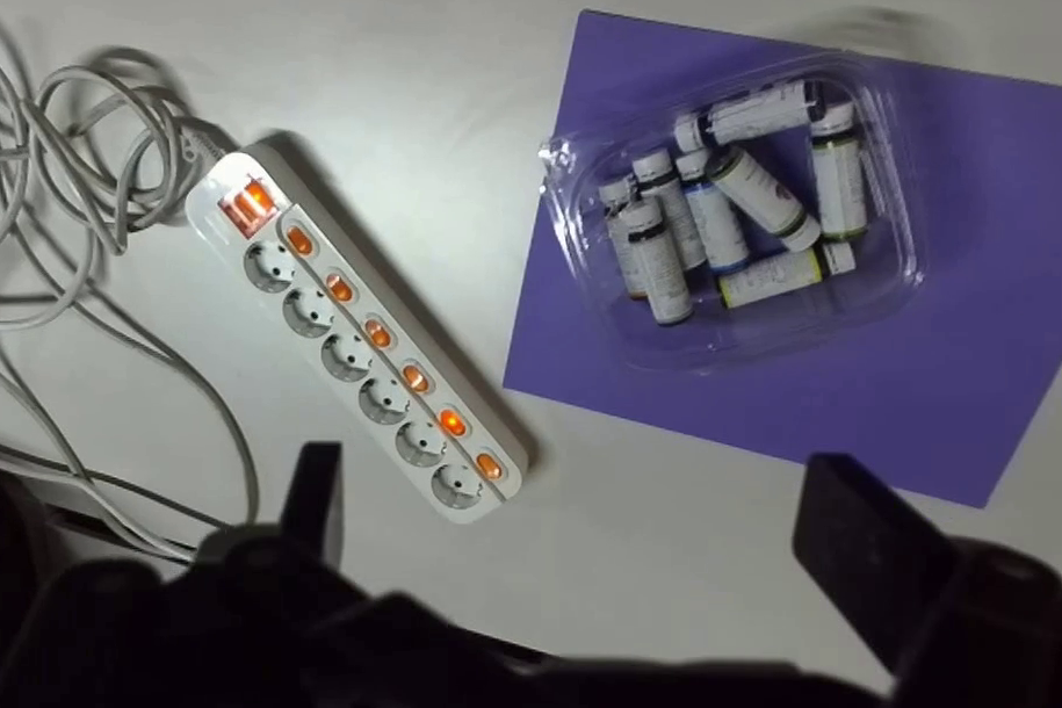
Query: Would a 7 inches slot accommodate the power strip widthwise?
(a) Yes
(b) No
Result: a
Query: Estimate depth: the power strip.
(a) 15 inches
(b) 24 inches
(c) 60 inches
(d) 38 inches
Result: b
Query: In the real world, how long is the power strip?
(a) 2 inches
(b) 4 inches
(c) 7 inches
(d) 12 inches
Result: d
